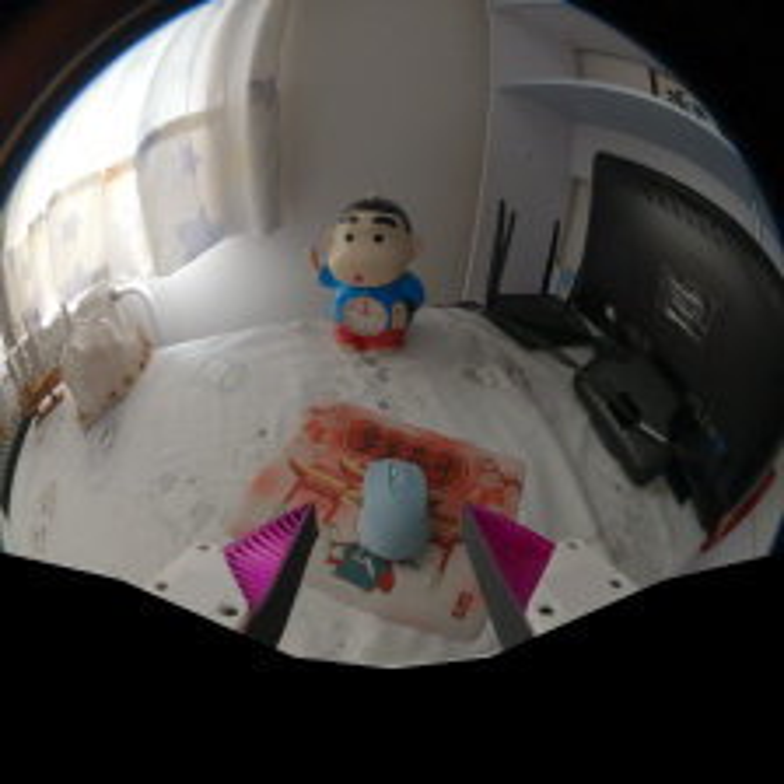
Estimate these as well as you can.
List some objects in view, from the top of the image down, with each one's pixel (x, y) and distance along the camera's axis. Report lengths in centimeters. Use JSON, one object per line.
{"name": "cartoon boy figurine", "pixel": [372, 246], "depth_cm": 32.6}
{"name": "light blue computer mouse", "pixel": [393, 519], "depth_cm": 23.2}
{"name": "red mouse pad", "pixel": [439, 593], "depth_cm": 22.1}

